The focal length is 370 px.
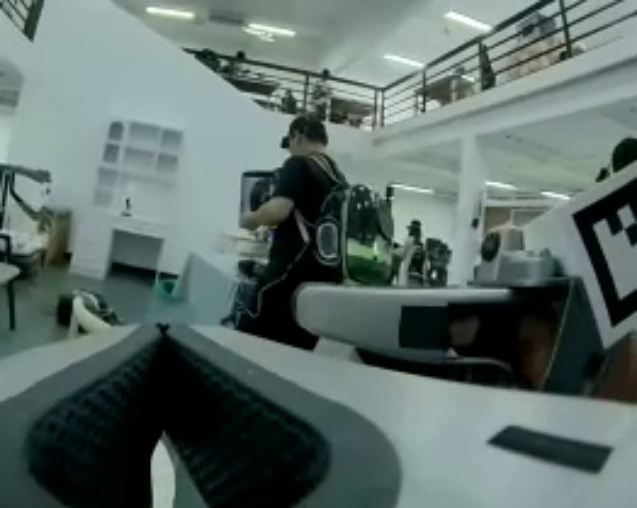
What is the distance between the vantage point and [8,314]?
2166 millimetres

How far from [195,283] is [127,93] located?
10.556 ft

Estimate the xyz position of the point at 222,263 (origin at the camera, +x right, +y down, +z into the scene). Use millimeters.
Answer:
(-582, 75, 2304)

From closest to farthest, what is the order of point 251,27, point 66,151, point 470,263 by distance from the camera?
point 66,151
point 470,263
point 251,27

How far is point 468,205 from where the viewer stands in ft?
16.734

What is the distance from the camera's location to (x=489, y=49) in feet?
17.323

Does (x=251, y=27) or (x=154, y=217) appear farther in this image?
(x=251, y=27)

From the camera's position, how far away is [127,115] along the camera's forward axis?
406.2 centimetres

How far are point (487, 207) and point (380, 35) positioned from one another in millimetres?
4828

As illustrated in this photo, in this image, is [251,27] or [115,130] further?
[251,27]

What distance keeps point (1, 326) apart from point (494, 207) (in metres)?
5.564

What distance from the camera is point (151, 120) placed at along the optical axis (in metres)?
4.190

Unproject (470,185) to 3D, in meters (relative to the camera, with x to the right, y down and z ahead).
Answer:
(2.026, -0.806, 5.087)

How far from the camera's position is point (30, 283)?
114.96 inches

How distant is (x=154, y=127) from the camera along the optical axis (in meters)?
4.183

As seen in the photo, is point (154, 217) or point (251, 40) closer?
point (154, 217)

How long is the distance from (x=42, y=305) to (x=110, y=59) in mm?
3427

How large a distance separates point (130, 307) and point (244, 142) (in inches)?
103.78

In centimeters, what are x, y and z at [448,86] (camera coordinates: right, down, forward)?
(232.5, -262.2, 605.9)

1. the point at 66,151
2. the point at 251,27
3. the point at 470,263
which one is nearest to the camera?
the point at 66,151

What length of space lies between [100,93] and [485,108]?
5.105 m

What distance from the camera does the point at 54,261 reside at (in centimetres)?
381.6

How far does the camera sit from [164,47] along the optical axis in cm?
413.4
